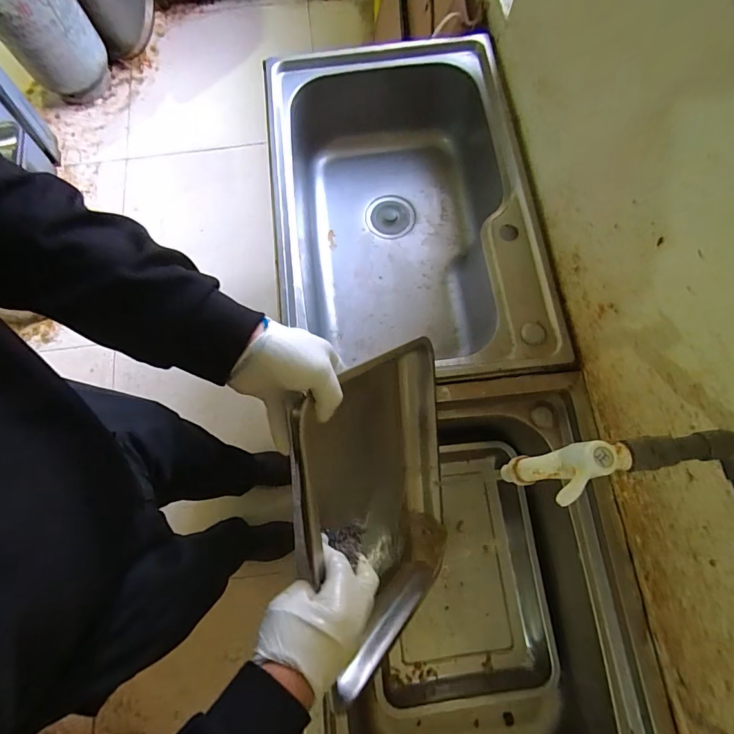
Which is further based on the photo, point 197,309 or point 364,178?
point 364,178

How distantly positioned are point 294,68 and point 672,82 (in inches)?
26.84

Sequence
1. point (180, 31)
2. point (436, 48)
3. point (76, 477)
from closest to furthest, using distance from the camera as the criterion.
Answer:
point (76, 477) < point (436, 48) < point (180, 31)

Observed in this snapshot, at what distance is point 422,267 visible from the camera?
89.2cm

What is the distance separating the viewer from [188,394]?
1.290 meters

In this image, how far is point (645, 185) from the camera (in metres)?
0.459

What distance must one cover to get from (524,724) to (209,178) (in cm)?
193.0

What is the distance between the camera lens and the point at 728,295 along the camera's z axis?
372 millimetres

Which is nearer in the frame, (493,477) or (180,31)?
(493,477)

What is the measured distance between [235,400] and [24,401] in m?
1.073

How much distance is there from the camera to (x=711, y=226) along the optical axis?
389 mm

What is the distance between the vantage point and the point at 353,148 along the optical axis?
944 mm

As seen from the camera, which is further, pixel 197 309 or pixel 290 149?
pixel 290 149

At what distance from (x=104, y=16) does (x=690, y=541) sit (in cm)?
240.5

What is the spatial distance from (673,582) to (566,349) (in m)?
0.324

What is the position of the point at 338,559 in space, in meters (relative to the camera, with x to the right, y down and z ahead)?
(-0.029, 0.192, 0.418)

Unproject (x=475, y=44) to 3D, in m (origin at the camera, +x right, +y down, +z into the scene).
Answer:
(0.211, -0.630, 0.818)

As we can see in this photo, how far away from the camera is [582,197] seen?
1.944 ft

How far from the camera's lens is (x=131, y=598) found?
482mm

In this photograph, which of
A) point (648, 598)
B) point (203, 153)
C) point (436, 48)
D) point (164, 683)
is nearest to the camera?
point (648, 598)

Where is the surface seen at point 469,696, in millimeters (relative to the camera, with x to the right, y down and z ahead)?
(157, 506, 643)

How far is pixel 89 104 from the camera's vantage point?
5.874 feet

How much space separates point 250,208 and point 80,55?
78.1cm
